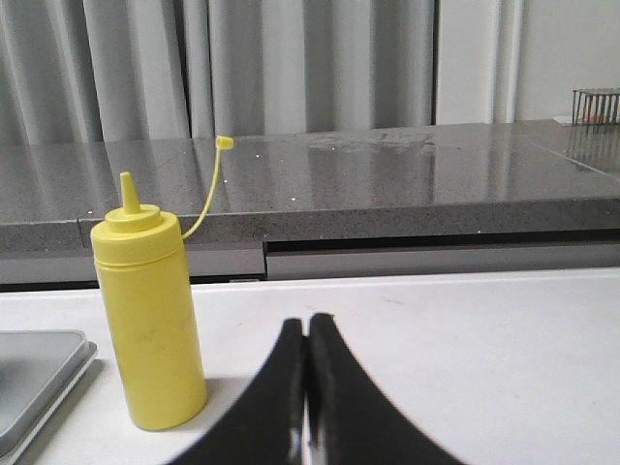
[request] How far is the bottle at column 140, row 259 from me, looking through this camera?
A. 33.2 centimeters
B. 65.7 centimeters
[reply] A
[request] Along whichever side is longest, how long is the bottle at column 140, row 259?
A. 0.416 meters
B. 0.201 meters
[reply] B
